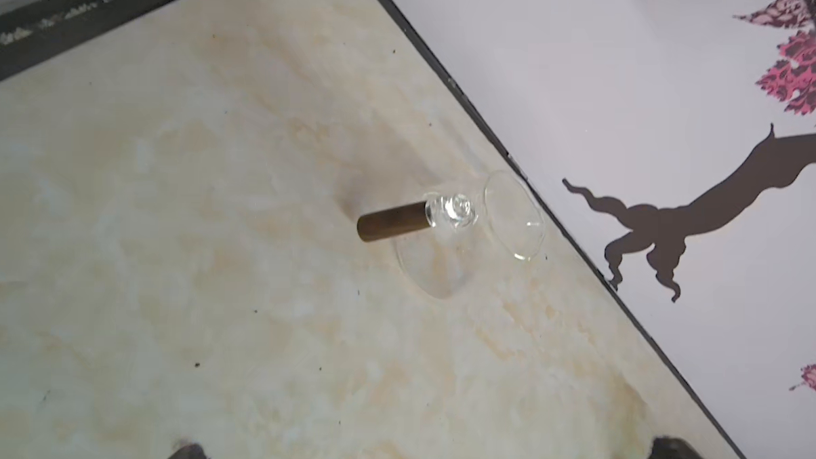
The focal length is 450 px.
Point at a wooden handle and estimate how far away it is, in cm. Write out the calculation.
Pixel: (403, 220)
Opposite edges: (357, 230), (426, 214)
Size in the image = √((426 − 357)² + (230 − 214)²) = 71 px
Actual size ≈ 6.0 cm
Distance from the camera = focal length × actual size / size in the image = 450 × 6.0 / 71 = 38.0 cm
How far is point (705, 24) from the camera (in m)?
0.463
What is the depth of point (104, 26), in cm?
33.2
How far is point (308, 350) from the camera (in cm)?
34.9
